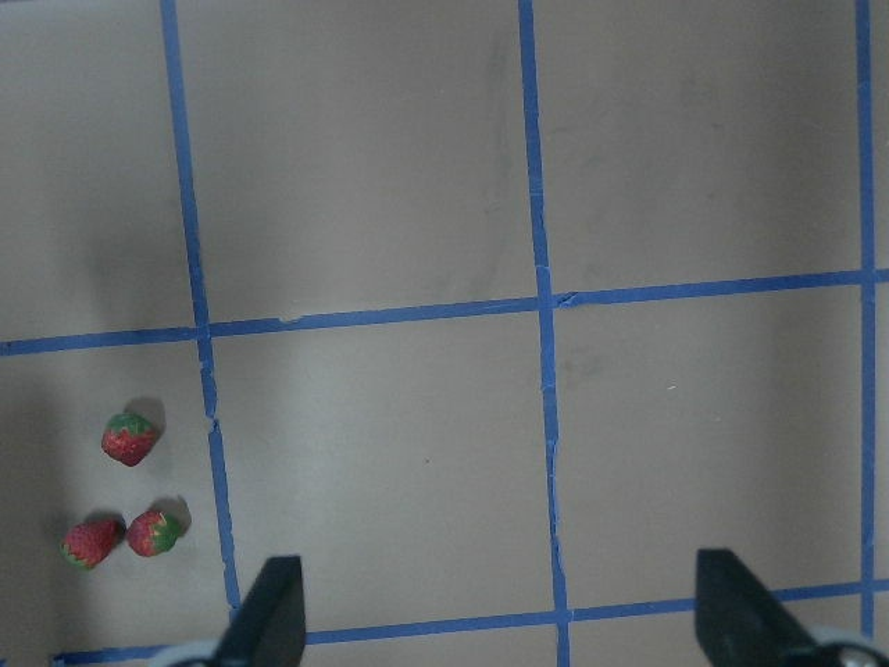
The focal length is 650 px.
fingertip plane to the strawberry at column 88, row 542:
26.9 cm
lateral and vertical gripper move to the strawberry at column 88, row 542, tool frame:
26.2 cm to the left; 11.3 cm down
